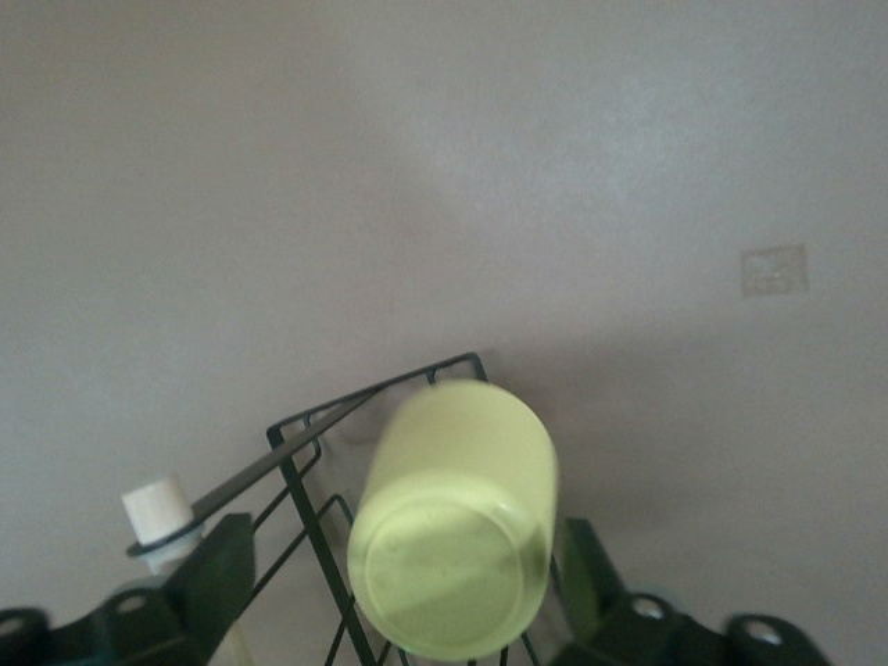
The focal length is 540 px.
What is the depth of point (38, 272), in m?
0.342
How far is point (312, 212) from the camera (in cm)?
30.3
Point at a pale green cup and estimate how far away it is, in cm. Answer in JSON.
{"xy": [454, 523], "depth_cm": 13.6}
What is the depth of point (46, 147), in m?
0.329
